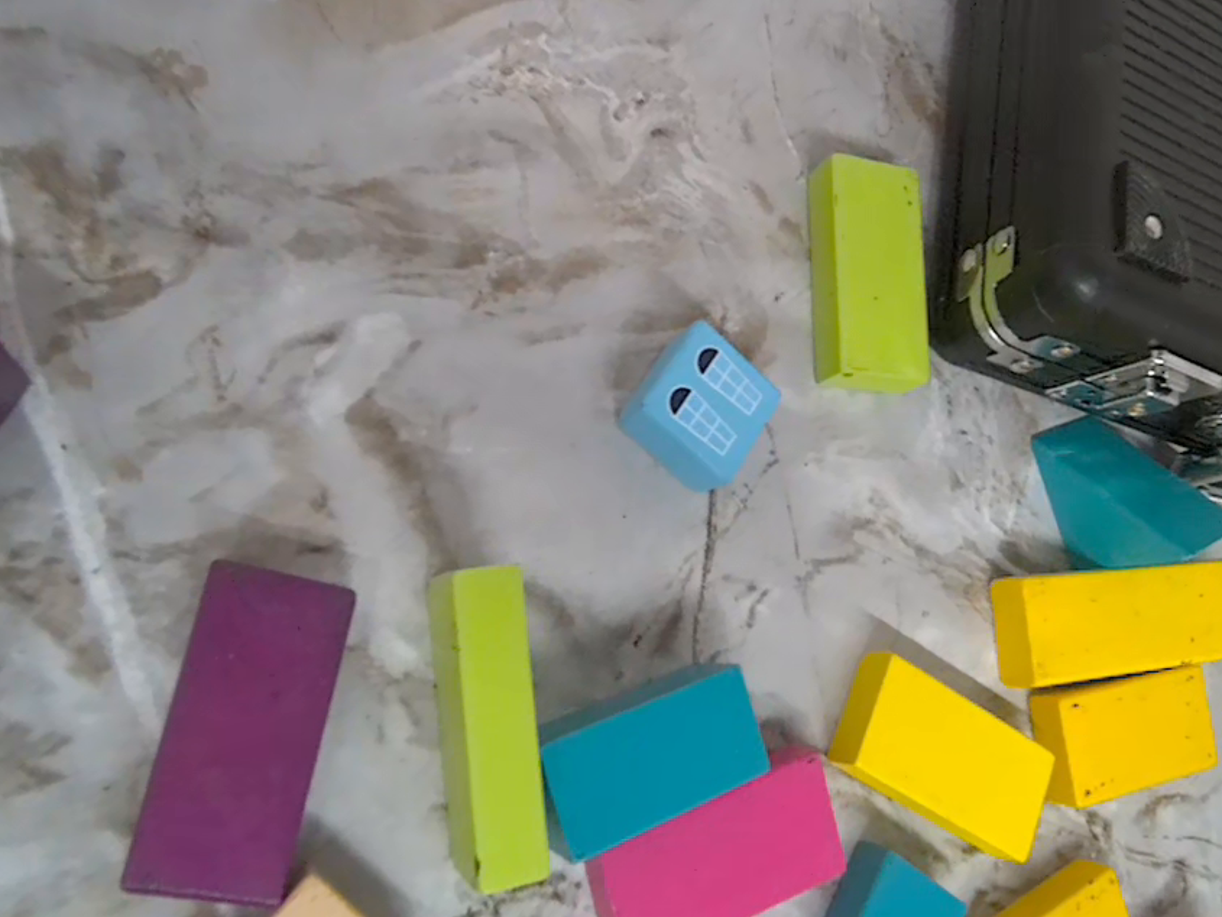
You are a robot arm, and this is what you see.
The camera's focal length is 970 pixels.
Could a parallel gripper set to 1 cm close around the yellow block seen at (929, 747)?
No
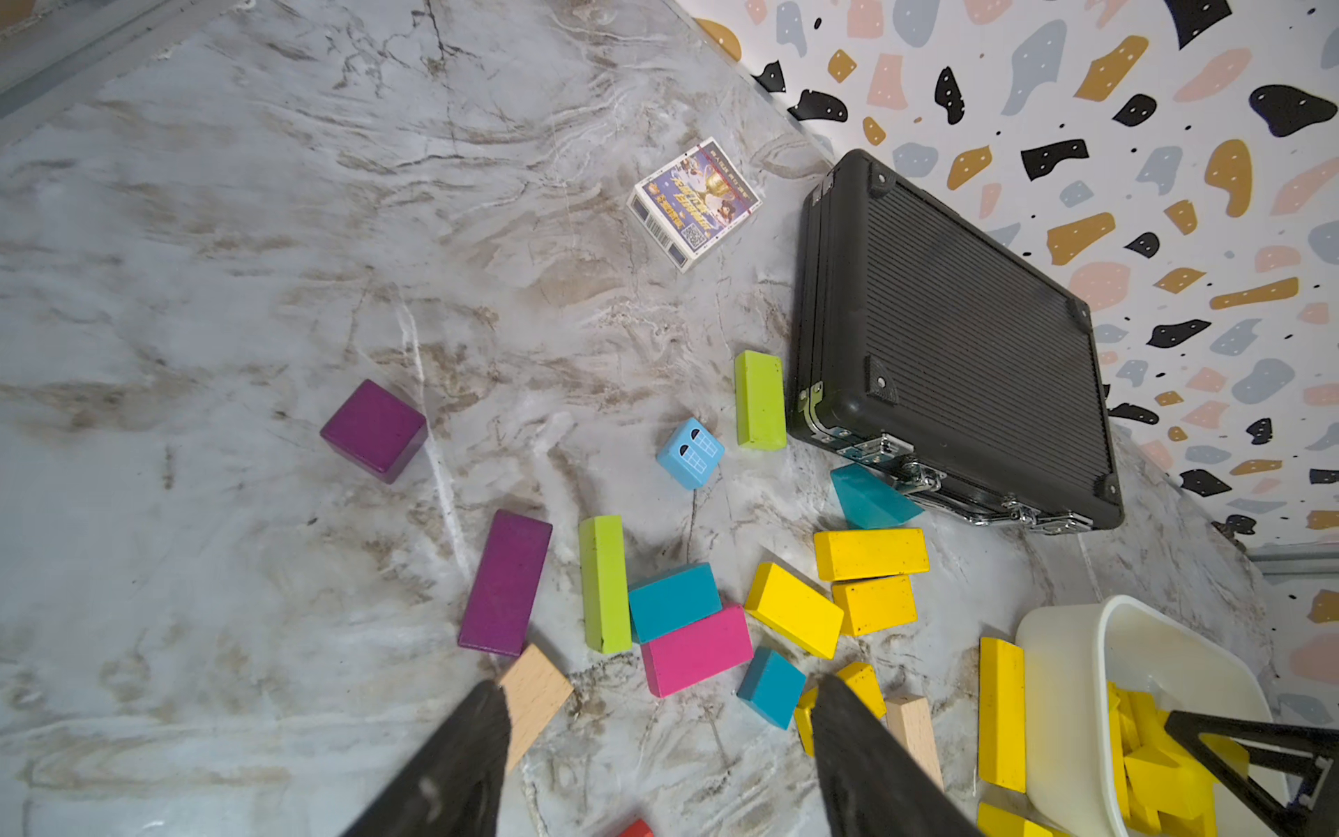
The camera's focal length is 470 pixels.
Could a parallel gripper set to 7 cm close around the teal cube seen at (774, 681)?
Yes
